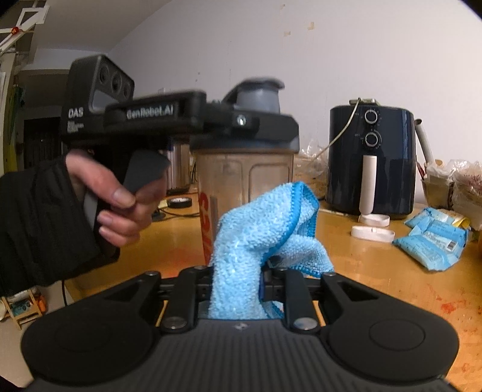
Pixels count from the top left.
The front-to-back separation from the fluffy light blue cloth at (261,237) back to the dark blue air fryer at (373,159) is 328 mm.
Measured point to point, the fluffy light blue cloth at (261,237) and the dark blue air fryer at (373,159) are 450 mm apart.
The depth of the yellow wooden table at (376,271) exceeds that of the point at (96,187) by 111 mm.
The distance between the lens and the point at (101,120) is 132 mm.
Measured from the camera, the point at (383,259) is 294 mm away.
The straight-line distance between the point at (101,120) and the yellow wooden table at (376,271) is 358 mm.
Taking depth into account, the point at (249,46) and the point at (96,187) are 1265 mm apart.
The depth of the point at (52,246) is 151 mm.
